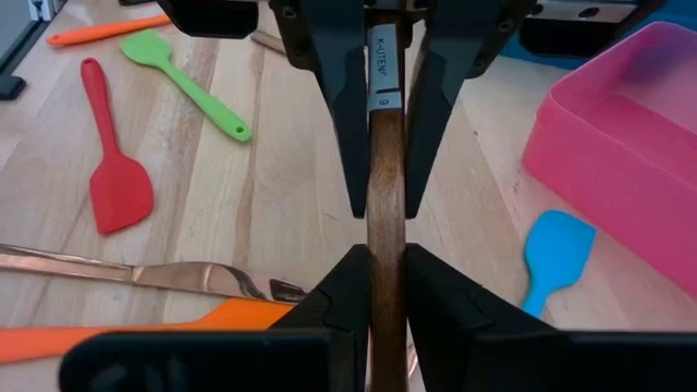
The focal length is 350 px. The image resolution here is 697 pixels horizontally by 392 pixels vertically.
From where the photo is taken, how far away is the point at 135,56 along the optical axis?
0.347m

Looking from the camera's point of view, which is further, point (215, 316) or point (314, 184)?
point (314, 184)

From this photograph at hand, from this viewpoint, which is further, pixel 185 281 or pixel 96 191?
pixel 96 191

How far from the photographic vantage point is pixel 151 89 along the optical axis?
0.323 metres

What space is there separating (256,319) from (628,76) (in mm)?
393

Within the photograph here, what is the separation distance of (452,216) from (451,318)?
20.1cm

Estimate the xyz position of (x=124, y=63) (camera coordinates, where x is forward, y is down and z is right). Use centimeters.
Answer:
(34.3, -13.2, -22.2)

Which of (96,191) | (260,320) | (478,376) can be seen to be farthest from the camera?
(96,191)

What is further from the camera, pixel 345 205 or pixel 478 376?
pixel 345 205

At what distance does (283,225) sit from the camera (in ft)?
0.806

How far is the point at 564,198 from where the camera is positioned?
26.8 cm

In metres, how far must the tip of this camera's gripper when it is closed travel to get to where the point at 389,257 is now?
0.008

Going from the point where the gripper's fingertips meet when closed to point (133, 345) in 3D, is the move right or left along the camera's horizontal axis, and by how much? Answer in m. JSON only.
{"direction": "left", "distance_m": 0.032}

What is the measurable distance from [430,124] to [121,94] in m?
0.318

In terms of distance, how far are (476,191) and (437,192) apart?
3.1 cm

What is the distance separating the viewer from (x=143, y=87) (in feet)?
1.063

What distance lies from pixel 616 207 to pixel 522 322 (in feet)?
0.762

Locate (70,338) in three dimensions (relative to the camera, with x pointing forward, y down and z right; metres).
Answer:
(0.192, 0.077, -0.154)

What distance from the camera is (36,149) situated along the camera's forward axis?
27.4cm

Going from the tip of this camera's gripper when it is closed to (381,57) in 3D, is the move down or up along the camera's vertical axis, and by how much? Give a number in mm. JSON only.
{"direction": "up", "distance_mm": 69}

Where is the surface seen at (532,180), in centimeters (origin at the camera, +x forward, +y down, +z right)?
(28.2, -1.4, 14.6)

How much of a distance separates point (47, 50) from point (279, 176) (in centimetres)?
29.1

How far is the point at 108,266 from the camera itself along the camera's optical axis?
0.723 feet

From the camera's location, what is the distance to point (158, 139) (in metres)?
0.287

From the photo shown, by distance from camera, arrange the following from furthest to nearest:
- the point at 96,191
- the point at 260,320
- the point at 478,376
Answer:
1. the point at 96,191
2. the point at 260,320
3. the point at 478,376

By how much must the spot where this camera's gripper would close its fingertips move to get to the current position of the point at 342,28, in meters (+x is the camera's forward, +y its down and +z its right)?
(0.003, -0.072, -0.013)

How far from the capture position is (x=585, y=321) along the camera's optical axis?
0.217m
